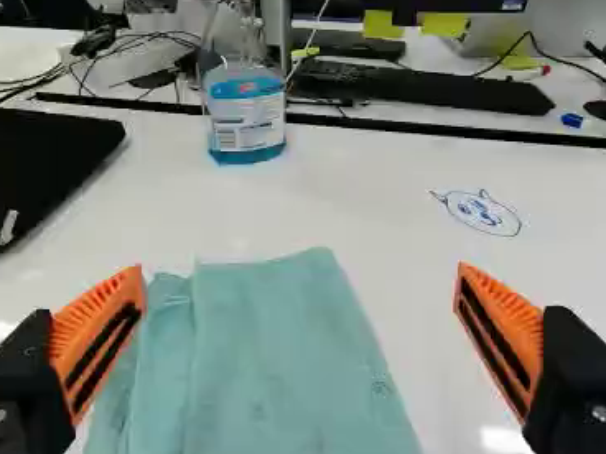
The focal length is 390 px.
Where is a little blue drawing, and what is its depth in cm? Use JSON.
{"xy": [480, 211], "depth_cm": 46.1}
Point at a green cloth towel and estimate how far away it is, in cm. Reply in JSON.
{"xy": [252, 441], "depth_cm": 23.1}
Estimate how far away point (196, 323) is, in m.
0.29
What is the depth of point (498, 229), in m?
0.44
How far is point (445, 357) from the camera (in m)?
0.31
